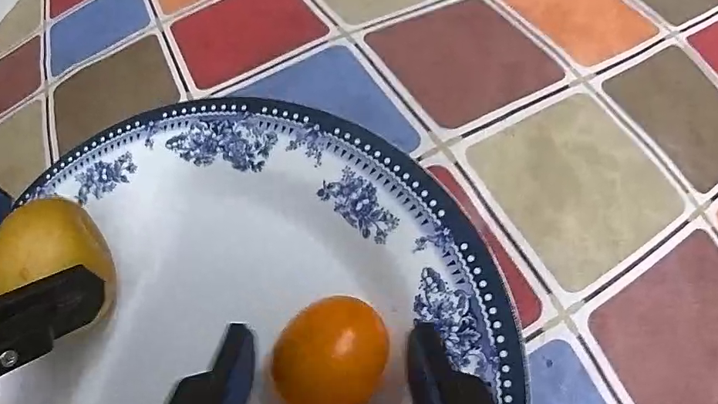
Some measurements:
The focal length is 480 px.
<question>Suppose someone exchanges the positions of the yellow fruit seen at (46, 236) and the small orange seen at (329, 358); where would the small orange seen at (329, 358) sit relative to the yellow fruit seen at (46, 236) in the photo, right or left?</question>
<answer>Left.</answer>
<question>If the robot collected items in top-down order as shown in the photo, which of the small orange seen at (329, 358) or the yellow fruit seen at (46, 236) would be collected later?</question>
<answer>The small orange.</answer>
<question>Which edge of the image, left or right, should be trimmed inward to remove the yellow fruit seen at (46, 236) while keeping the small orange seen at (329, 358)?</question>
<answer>Left.</answer>
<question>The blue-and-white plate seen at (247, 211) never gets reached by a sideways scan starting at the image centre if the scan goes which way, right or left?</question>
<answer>Right.</answer>
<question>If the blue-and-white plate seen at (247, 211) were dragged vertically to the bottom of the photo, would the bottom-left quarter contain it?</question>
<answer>Yes.</answer>
